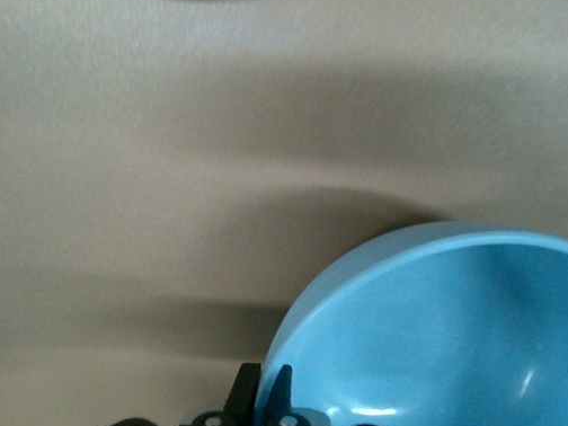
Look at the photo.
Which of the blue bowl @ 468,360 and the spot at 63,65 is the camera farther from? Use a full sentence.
Of the blue bowl @ 468,360 and the spot at 63,65, the one sitting further away is the blue bowl @ 468,360.

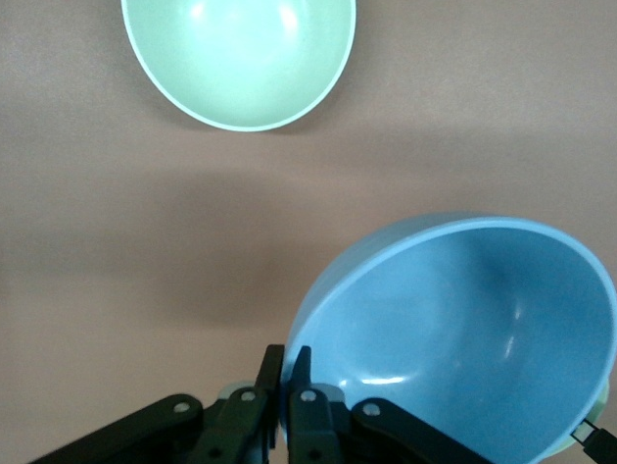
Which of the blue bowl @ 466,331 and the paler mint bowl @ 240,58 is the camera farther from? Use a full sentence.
Of the blue bowl @ 466,331 and the paler mint bowl @ 240,58, the one sitting further away is the paler mint bowl.

